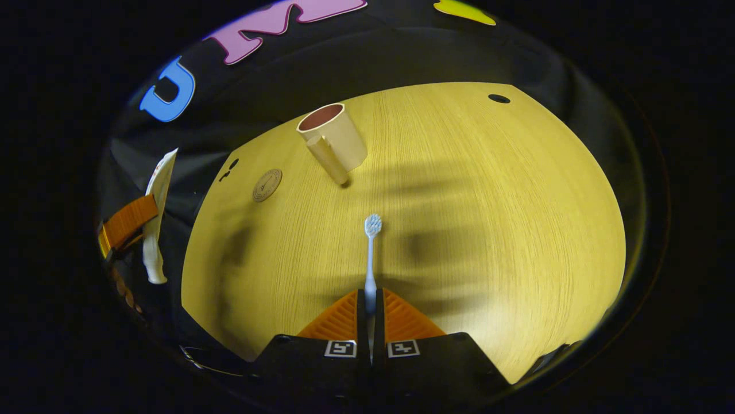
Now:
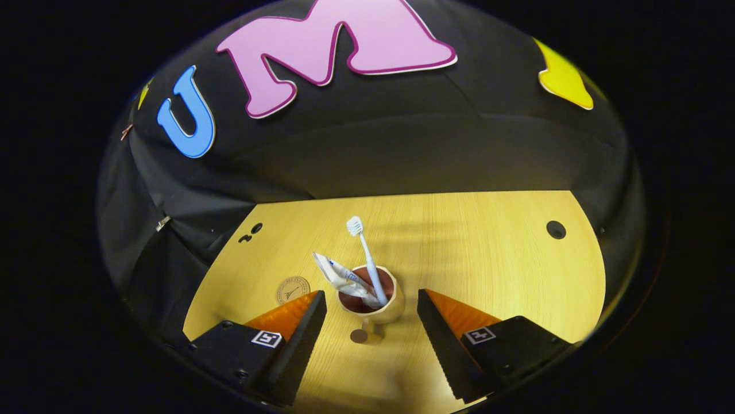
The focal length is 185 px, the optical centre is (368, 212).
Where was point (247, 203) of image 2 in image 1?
[222, 153]
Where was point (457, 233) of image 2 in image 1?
[401, 108]
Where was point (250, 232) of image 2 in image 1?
[228, 169]
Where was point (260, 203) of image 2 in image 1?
[234, 149]
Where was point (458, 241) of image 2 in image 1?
[403, 111]
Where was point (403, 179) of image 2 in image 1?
[349, 83]
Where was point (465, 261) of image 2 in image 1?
[411, 120]
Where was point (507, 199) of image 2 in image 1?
[445, 88]
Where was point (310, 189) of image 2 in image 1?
[275, 112]
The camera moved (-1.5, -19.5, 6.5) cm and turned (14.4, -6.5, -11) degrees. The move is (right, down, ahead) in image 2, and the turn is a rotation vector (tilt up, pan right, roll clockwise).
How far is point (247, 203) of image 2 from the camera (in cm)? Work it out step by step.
In image 1: (222, 153)
Lens distortion: too large to triangulate
Depth ~ 61.8 cm
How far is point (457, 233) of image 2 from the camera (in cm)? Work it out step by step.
In image 1: (401, 108)
Lens distortion: too large to triangulate
Depth ~ 32.5 cm
